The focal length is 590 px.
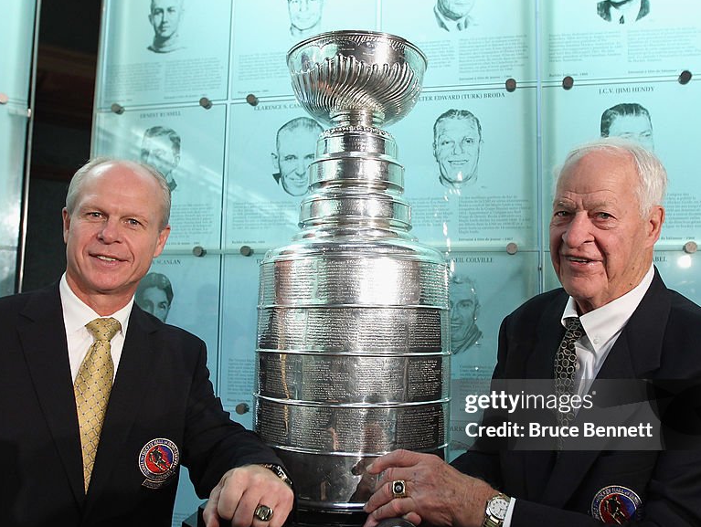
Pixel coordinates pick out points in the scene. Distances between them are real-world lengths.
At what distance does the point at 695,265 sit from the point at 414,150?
3.54 feet

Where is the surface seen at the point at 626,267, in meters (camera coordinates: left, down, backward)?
(-0.66, 0.01, -1.40)

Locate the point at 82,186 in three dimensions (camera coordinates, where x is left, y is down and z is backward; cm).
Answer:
(70, -20, -157)

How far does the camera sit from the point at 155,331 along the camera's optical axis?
65.2 inches

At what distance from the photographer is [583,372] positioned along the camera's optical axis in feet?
4.65

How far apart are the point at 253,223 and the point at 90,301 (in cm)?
92

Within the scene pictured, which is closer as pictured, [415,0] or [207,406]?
[207,406]

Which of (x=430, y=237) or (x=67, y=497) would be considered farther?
(x=430, y=237)

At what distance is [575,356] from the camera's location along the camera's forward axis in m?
1.44

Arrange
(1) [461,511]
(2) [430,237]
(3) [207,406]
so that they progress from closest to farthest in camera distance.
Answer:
(1) [461,511] → (3) [207,406] → (2) [430,237]

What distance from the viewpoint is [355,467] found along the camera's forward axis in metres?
1.35

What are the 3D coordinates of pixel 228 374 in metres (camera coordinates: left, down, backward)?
(0.48, 0.45, -2.33)

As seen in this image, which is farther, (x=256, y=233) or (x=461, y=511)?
(x=256, y=233)

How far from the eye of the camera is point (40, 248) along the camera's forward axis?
2.41m

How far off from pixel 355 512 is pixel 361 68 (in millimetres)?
1078

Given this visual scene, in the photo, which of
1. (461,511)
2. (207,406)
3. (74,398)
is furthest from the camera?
(207,406)

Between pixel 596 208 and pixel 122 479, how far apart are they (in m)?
1.31

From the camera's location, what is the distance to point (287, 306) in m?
1.45

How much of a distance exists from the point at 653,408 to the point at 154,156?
2.10 metres

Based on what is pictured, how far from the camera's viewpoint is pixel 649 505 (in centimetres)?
114

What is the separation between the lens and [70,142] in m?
2.50

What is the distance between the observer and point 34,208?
7.91ft

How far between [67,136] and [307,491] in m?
1.89
